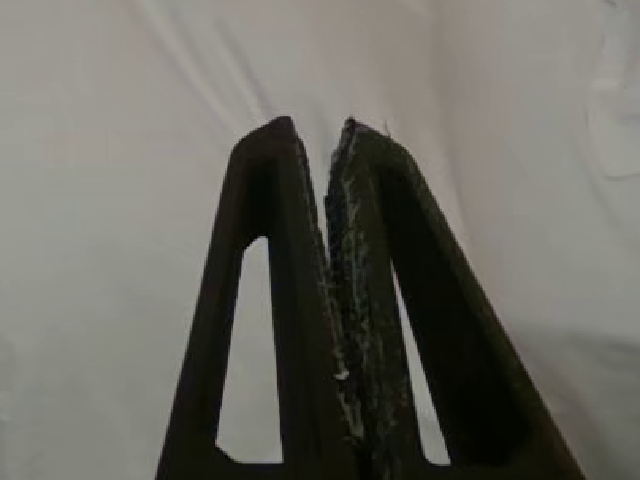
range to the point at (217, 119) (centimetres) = 48.9
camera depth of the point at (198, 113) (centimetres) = 49.1
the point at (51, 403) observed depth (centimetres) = 46.1
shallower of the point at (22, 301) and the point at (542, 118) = point at (22, 301)
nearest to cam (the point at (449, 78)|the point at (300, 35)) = point at (300, 35)
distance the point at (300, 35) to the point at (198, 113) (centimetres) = 6.6
